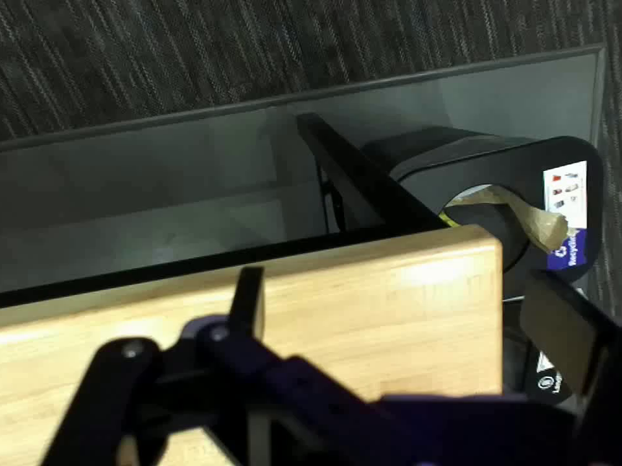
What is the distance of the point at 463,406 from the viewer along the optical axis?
93 millimetres

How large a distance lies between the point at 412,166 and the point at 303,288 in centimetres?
56.5

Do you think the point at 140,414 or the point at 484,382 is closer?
the point at 140,414

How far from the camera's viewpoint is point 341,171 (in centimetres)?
68.6

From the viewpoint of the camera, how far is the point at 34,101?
117.6cm

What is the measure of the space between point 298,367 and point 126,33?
1.252m

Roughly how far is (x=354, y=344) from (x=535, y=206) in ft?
2.086

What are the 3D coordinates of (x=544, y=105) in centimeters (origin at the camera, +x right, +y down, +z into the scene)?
(65.7, -36.0, 134.2)

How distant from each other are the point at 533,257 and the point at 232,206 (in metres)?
0.765

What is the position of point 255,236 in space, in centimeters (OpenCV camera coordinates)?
(-15.7, 1.0, 134.6)

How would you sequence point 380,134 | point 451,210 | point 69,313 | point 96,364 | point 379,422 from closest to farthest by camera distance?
point 379,422 → point 96,364 → point 69,313 → point 451,210 → point 380,134

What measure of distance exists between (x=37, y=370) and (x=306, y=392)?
33.5 cm

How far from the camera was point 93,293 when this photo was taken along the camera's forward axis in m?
0.357

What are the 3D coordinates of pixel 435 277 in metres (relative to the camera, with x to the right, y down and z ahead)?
(0.094, 0.034, 0.359)

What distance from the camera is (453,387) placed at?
39.4 cm

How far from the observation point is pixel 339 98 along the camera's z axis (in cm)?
126.1

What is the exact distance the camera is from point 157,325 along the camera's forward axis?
347 mm

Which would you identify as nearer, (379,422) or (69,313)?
(379,422)

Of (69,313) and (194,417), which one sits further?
(69,313)

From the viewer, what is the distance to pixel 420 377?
0.387 metres

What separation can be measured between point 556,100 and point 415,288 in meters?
1.228

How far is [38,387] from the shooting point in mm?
351

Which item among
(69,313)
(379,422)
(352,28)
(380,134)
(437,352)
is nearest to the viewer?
(379,422)
